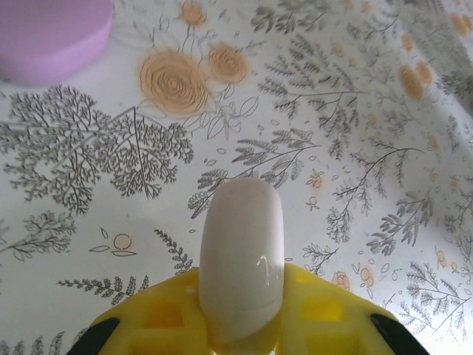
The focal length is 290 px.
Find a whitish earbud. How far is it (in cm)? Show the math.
Position in the image: (242, 259)
Opposite edges: (241, 177), (241, 339)
Span in pixels = 339 - 177 = 162 px
True span ≈ 3.8 cm
Depth = focal length × true span / span in pixels = 290 × 3.8 / 162 = 6.8 cm
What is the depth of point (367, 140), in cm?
23.8
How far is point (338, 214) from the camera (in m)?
0.200
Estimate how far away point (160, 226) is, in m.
0.140
